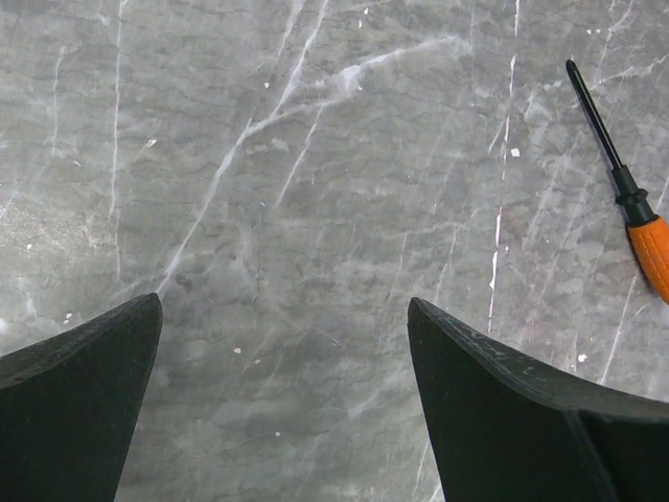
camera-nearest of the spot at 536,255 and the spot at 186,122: The spot at 186,122.
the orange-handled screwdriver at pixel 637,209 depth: 0.324 metres.
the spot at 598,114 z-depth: 0.319 metres.
